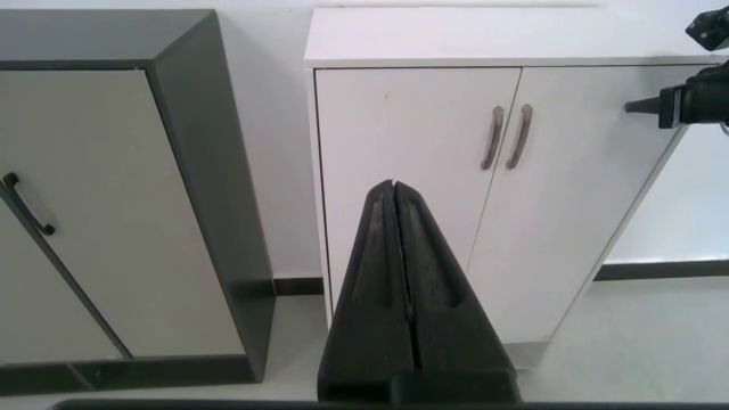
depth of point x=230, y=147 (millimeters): 714
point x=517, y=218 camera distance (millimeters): 613
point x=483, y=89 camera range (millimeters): 467
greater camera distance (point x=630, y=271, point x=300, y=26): point x=630, y=271
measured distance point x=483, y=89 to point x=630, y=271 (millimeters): 1095
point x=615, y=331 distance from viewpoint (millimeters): 1062
